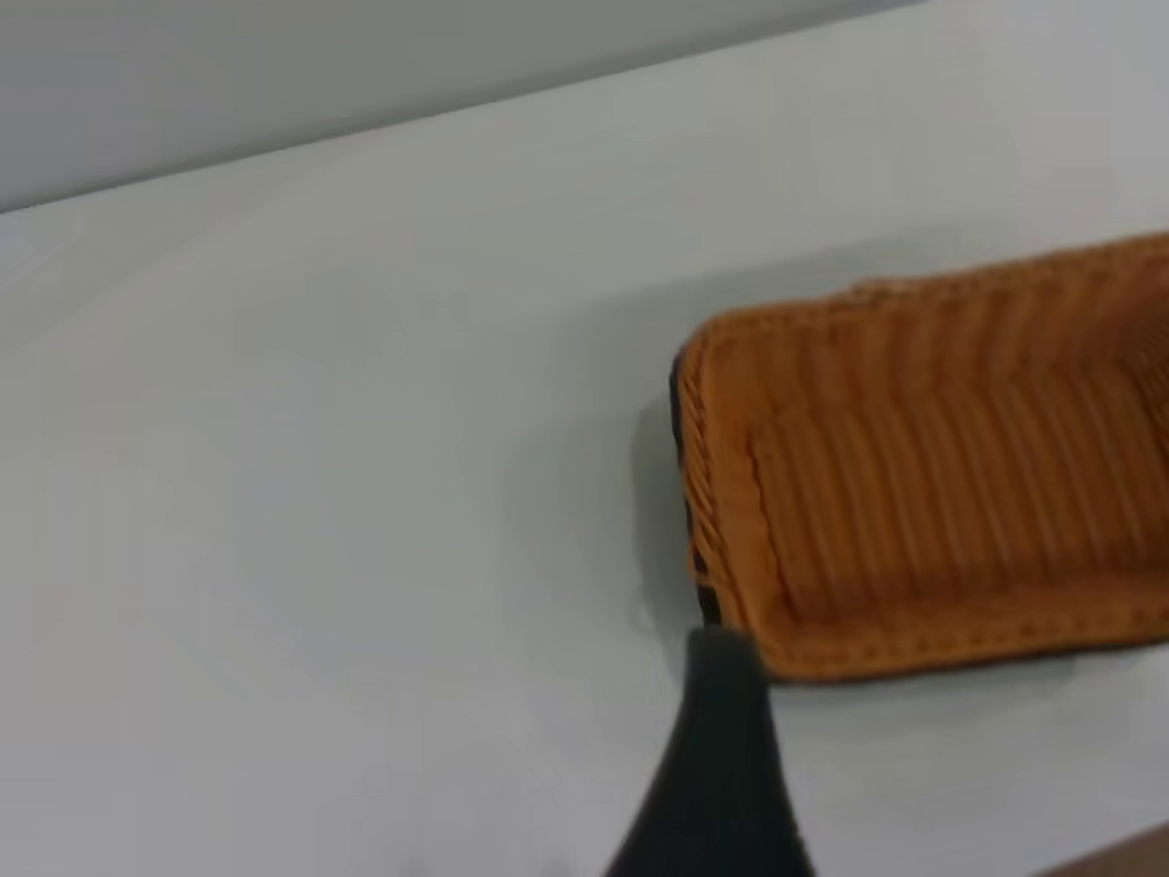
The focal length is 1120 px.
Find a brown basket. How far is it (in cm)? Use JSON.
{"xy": [926, 474], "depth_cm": 64.8}
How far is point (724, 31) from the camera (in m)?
0.811
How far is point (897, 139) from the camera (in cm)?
79.9
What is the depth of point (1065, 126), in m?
0.814
